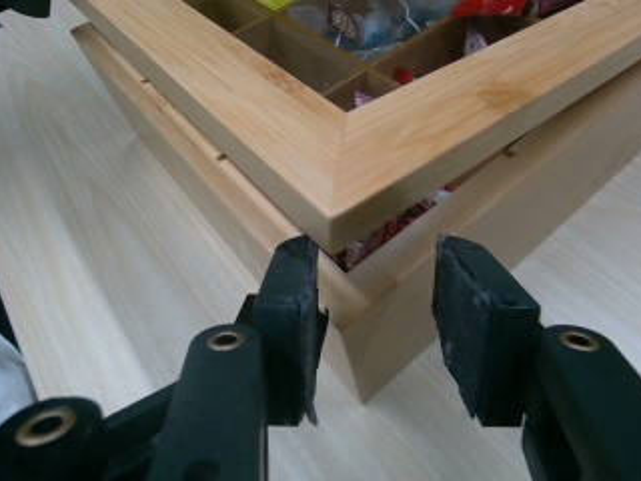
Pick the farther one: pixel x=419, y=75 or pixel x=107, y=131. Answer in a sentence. That would be pixel x=107, y=131.
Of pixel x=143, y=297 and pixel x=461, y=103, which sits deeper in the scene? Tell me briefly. Probably pixel x=143, y=297.
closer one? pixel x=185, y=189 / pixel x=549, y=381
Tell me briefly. Pixel x=549, y=381.
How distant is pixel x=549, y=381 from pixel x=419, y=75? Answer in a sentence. I get 16.1 centimetres.
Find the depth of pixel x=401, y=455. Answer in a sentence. The camera is 15.9 centimetres from pixel x=401, y=455.
